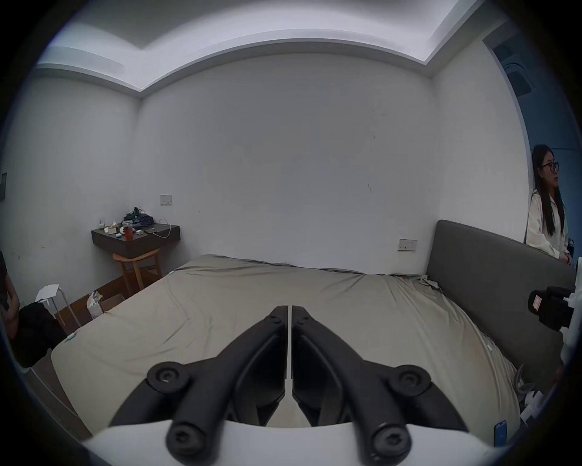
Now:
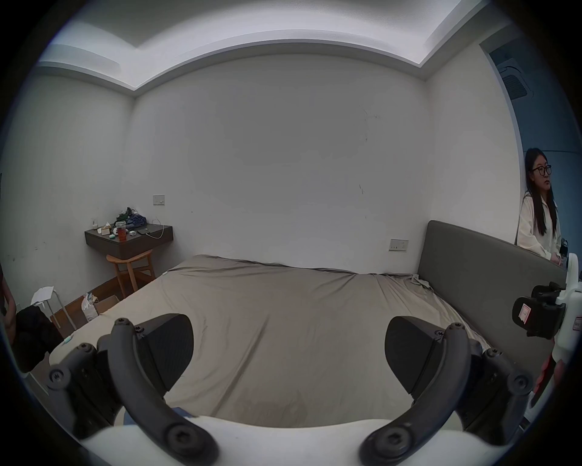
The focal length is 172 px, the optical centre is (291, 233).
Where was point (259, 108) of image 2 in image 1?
[265, 107]
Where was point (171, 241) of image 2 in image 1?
[178, 240]
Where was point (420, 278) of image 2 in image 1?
[429, 278]
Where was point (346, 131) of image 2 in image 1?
[353, 129]
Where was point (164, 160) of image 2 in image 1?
[171, 160]
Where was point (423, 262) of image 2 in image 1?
[432, 262]
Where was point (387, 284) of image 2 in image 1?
[396, 285]
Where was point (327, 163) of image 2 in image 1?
[335, 161]
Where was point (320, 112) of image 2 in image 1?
[327, 111]
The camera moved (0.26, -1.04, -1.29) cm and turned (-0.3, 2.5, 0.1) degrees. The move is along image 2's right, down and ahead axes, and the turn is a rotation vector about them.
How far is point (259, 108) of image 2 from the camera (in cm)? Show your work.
Match in image 1: (265, 107)
Lens distortion: too large to triangulate
Depth by eye ≈ 110.4 cm
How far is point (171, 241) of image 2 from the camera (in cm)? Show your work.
Match in image 1: (178, 240)
Lens distortion: too large to triangulate
Depth by eye ≈ 137.0 cm
